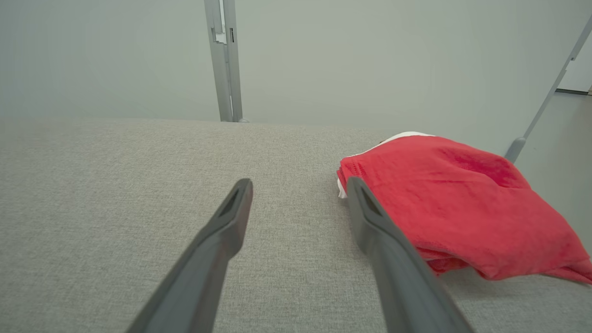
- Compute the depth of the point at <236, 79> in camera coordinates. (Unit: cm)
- 66.9 cm
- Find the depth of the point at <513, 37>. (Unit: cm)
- 60.0 cm
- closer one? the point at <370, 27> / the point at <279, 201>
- the point at <279, 201>
